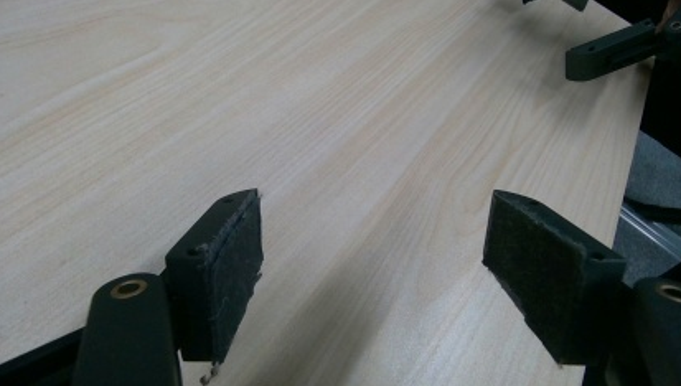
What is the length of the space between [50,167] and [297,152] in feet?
0.295

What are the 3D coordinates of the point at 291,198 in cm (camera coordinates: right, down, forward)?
(-2.0, 0.2, 14.5)

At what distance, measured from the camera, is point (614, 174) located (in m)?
0.212

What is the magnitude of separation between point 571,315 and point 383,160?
0.361 ft

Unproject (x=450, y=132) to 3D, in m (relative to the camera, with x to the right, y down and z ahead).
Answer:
(0.059, -0.032, 0.191)

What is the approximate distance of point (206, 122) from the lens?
6.01 inches

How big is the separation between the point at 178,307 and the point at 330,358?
0.219 ft

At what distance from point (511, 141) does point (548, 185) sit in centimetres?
3.1

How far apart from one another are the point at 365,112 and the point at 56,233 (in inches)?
5.28

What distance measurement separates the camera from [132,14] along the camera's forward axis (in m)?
0.172

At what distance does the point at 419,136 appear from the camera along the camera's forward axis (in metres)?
0.183

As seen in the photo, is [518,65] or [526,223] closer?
[526,223]

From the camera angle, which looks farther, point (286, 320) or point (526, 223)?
point (286, 320)

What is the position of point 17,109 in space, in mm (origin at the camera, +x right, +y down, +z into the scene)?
(-120, -31, 133)

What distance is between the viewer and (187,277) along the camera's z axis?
0.219 ft

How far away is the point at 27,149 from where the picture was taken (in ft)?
0.417

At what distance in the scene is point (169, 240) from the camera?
125 mm

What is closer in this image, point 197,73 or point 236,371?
point 236,371

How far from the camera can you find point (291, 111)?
169mm

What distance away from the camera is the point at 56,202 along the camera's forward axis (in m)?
0.121

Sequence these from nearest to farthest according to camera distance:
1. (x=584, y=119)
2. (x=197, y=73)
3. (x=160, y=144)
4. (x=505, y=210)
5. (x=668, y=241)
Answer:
(x=505, y=210)
(x=160, y=144)
(x=197, y=73)
(x=584, y=119)
(x=668, y=241)

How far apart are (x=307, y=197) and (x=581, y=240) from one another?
9.9 centimetres

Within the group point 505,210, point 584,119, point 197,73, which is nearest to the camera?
point 505,210
